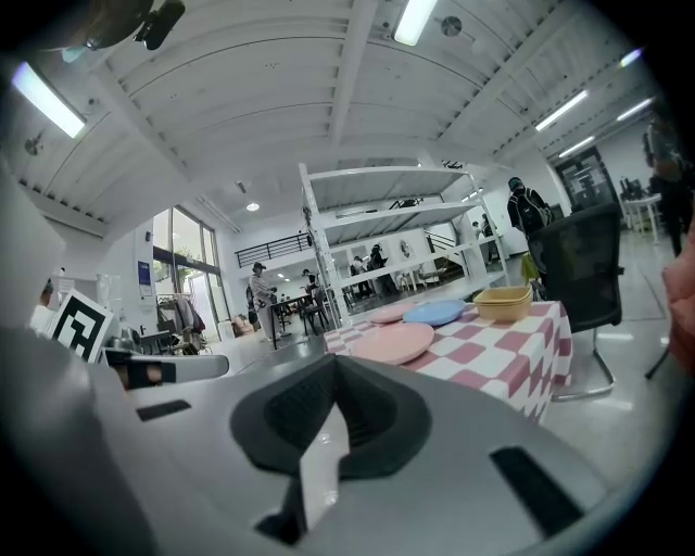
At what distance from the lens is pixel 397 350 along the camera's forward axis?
441 mm

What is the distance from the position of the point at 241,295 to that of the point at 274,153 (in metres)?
5.33

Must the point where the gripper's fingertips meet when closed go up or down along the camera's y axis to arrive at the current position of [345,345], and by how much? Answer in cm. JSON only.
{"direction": "down", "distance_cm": 21.4}

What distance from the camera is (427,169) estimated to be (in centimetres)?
134.1

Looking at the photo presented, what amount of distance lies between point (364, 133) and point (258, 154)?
1422mm

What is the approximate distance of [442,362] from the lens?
30.2 centimetres

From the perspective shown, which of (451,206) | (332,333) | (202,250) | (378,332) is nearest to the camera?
(378,332)

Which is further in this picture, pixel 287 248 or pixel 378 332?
pixel 287 248

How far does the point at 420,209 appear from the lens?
1.25 m

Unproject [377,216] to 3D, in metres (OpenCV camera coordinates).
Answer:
(0.293, -0.458, 1.170)

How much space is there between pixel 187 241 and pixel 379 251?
608.7cm

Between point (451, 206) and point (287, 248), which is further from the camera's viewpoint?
point (287, 248)

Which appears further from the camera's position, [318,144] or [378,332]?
[318,144]

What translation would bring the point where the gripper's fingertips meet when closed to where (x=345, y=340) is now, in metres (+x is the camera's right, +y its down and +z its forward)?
(0.040, 0.218, 0.571)

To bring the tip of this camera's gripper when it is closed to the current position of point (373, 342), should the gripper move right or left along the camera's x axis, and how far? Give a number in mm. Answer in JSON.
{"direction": "right", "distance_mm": 124}

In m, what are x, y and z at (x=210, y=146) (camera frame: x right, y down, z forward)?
(-1.457, -1.499, 1.267)

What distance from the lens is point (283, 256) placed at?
236.18 inches

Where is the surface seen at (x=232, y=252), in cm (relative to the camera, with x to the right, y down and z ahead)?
(-407.7, -97.4, 569.2)

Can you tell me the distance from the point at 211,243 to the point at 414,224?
6.94m

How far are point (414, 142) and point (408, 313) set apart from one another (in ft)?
9.14

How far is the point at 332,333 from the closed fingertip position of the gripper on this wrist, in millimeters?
776

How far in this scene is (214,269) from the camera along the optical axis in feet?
17.05

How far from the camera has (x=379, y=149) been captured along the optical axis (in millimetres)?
1914

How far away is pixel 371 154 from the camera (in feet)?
6.35

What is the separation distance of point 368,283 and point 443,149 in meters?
4.61

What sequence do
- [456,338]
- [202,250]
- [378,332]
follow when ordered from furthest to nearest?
[202,250] > [378,332] > [456,338]

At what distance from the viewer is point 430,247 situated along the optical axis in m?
3.97
